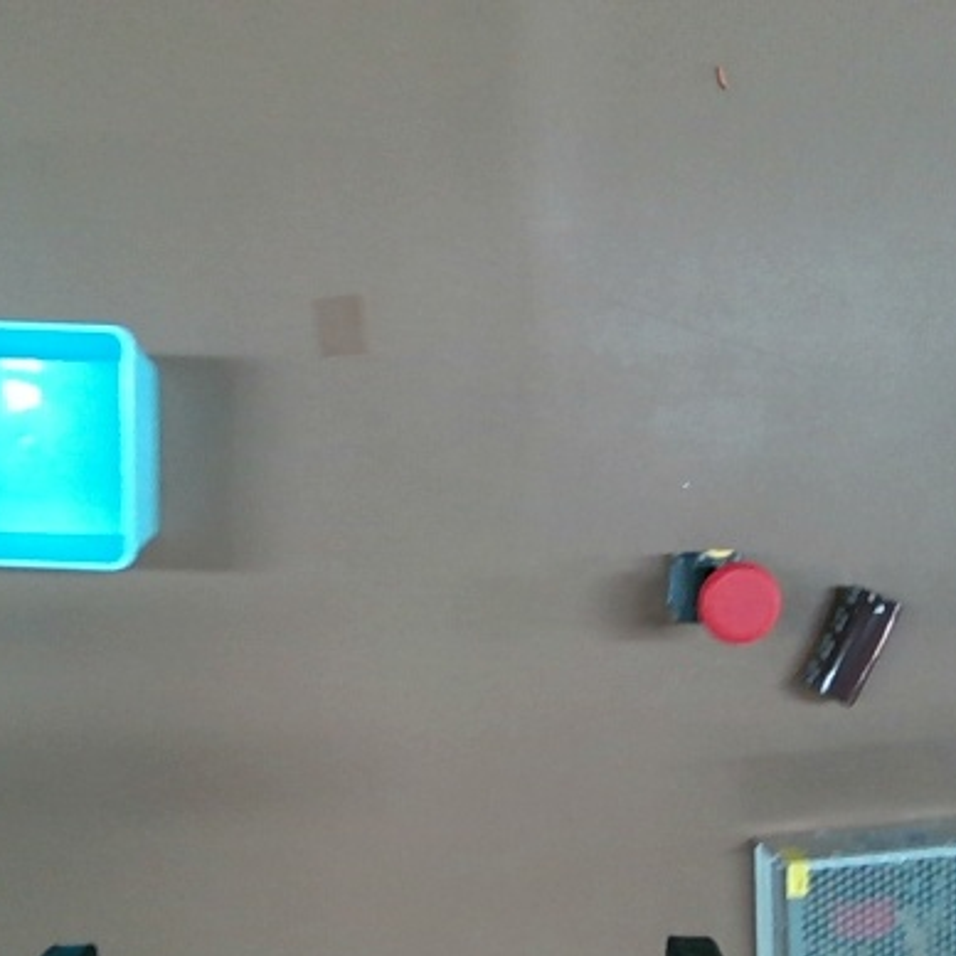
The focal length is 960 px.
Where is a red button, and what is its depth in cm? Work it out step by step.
Pixel: (740, 597)
Edge pixels: (698, 603), (779, 603)
Span in the image = 779 - 698 = 81 px
Physical span: about 3.9 cm
Depth = focal length * physical span / span in the image = 960 * 3.9 / 81 = 46.2 cm
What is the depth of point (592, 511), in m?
0.511
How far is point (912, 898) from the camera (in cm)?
52.1
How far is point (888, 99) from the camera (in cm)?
48.5
